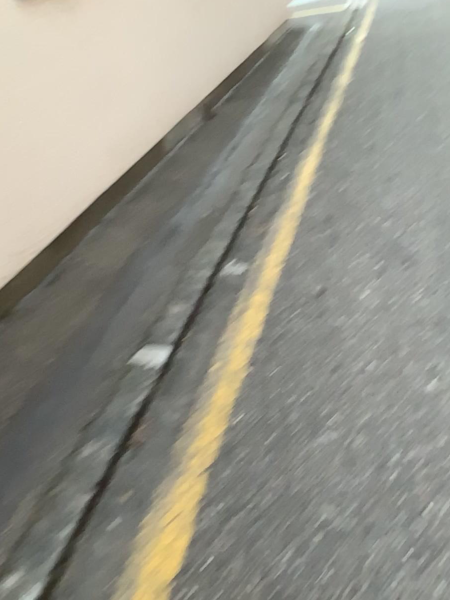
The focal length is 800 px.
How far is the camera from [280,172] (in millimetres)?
4586

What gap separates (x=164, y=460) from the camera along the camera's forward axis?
2.24 m

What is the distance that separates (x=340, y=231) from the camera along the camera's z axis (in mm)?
3662

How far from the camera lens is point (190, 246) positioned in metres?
3.65

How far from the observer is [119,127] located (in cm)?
446

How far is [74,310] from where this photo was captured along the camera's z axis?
311 cm

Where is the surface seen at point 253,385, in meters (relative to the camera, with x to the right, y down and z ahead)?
(0.09, 0.27, 2.54)

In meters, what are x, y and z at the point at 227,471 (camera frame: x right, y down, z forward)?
(0.01, 0.46, 2.14)

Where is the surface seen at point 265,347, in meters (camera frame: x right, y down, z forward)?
(0.14, 0.16, 2.75)

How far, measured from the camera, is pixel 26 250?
10.8 ft

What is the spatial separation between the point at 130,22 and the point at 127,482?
130 inches

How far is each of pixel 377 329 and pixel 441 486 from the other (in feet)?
2.87

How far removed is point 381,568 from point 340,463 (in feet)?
1.31

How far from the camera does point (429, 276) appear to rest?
3088 millimetres

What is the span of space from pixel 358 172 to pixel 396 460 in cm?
261

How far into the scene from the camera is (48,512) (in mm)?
2000

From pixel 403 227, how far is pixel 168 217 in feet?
3.83
